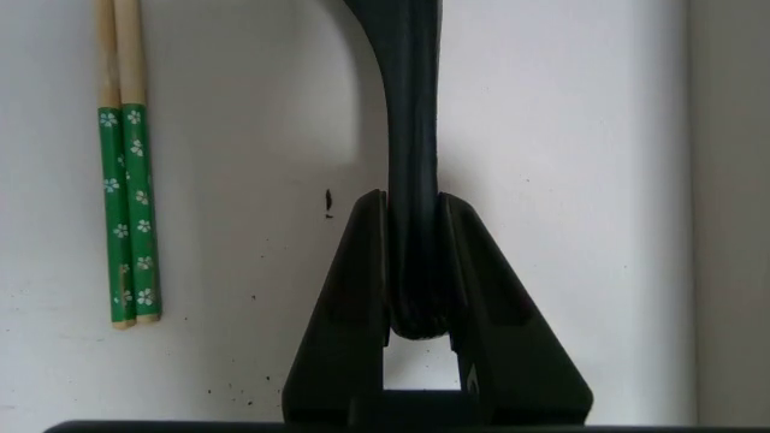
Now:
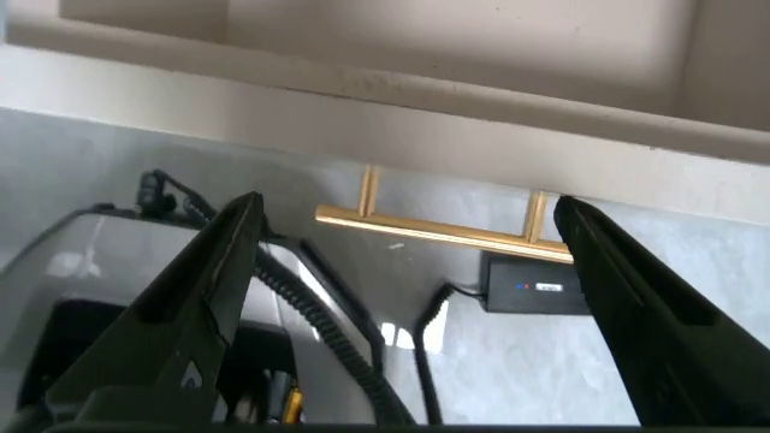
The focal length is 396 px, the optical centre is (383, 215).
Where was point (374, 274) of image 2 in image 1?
out of view
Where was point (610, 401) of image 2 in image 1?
out of view
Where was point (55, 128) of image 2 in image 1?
out of view
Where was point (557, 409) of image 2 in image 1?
out of view
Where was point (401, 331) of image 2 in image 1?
out of view
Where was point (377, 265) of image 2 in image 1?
out of view
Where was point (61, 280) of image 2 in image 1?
out of view
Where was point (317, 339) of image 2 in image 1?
out of view
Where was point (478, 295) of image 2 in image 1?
out of view
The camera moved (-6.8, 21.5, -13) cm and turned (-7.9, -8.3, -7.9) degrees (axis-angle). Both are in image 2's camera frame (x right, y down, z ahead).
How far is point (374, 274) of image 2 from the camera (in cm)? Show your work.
Match in image 1: out of view, so can't triangulate
Depth ≈ 67.0 cm
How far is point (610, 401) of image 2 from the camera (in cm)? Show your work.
Match in image 1: out of view, so can't triangulate
Depth ≈ 69.6 cm
